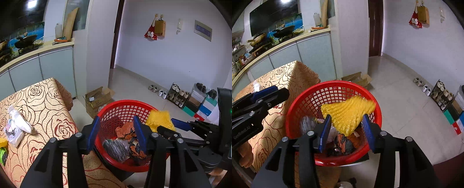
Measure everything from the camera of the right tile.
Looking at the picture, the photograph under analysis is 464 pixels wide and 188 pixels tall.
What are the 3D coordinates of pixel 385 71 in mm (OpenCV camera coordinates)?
(688, -428, 1480)

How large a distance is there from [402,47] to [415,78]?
28.68 inches

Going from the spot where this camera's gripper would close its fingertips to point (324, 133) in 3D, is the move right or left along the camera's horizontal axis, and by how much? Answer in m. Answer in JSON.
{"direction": "left", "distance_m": 0.024}

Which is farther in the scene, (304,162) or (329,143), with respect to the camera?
(329,143)

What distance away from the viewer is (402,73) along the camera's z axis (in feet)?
4.708

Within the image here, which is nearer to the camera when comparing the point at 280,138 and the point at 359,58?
the point at 280,138

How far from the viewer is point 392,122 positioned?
83.0 cm

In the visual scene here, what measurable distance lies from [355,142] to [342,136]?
0.157 feet

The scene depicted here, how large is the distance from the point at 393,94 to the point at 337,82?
106.8 cm

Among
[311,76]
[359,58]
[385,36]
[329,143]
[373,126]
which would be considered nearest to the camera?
[373,126]

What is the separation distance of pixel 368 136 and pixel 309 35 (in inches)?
40.22

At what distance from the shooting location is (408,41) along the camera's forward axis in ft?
3.844

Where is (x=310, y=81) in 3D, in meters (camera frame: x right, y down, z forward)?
(-0.228, -0.083, 0.513)

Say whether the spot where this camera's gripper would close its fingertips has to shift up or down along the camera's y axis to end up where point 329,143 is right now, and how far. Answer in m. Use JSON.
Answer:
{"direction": "down", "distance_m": 0.099}

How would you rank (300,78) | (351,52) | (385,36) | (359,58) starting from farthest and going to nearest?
(385,36) → (359,58) → (351,52) → (300,78)

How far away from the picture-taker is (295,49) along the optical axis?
29.52 inches

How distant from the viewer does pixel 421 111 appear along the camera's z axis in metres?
0.850

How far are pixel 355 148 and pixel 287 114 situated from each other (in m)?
0.176

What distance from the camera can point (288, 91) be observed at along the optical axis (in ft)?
0.368

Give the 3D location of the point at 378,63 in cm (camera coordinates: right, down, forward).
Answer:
(64.4, -65.4, 170.3)

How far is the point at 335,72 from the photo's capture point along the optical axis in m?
1.205

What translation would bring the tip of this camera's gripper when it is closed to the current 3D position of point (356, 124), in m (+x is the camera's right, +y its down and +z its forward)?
(0.013, 0.007, 0.000)

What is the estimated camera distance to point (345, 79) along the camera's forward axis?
3.226ft

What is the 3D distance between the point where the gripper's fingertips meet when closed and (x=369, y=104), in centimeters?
5.1

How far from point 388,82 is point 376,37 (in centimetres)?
119.3

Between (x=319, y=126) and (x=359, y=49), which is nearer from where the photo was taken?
(x=319, y=126)

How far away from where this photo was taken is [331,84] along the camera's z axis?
24.4 centimetres
